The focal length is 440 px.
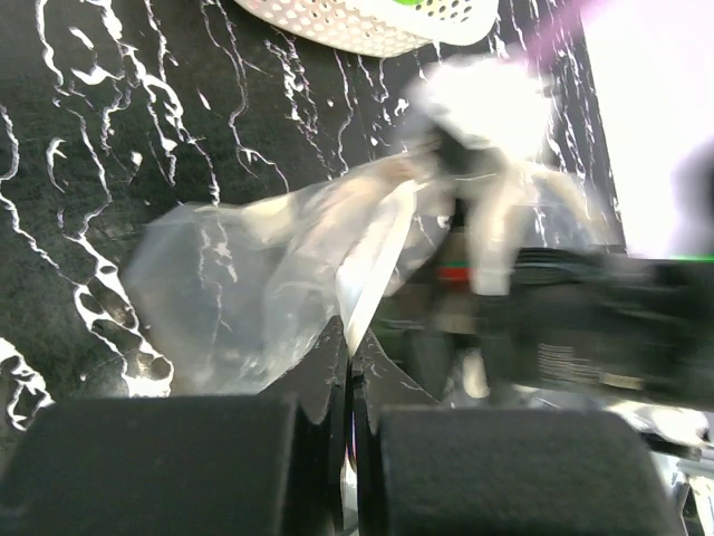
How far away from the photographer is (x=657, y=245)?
27.72 inches

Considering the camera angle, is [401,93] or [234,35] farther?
[401,93]

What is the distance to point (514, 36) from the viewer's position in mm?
529

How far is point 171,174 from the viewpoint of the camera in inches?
10.18

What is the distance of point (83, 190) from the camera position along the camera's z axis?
22.9 cm

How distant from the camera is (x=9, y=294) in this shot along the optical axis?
206 millimetres

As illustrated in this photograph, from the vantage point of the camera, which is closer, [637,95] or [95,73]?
[95,73]

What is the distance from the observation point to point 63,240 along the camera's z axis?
8.72 inches

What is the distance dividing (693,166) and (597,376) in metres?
0.671

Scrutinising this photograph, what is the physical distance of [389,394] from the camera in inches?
3.40

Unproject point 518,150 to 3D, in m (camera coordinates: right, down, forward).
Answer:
(0.052, -0.040, 0.140)

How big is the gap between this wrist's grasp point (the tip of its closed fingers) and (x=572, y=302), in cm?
8.3

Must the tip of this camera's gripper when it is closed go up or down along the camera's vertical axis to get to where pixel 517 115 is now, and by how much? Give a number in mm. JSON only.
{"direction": "up", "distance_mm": 71}

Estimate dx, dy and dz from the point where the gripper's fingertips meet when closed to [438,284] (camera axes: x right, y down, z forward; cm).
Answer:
(3.3, -1.5, 1.9)

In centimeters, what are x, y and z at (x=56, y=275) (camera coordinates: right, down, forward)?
(-15.3, 0.2, 21.8)

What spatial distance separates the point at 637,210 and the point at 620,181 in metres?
0.057

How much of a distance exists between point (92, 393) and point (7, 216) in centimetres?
9.7

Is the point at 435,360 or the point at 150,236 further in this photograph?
the point at 150,236

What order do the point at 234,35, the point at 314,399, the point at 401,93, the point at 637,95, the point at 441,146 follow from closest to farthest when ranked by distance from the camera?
1. the point at 314,399
2. the point at 441,146
3. the point at 234,35
4. the point at 401,93
5. the point at 637,95

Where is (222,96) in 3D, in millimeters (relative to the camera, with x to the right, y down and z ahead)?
(-89, -115, 283)

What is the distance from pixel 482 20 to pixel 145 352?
33.1 cm

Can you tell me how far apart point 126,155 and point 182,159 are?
0.031 m

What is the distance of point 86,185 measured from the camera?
23.0cm

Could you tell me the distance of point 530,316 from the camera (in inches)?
6.52

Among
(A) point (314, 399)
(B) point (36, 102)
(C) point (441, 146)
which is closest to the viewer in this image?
(A) point (314, 399)

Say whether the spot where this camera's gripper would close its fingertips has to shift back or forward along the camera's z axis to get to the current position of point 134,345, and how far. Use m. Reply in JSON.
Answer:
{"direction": "forward", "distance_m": 0.089}

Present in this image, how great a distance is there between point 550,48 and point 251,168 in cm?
50.4
